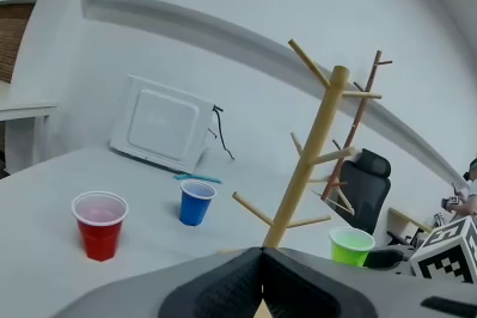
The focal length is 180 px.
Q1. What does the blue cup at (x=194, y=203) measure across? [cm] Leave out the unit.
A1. 5.9

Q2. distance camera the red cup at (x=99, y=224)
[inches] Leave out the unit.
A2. 6.4

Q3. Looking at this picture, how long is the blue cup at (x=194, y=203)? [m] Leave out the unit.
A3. 0.095

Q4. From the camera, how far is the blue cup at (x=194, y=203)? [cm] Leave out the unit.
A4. 33.2

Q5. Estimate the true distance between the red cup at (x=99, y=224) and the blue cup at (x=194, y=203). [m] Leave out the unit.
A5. 0.180

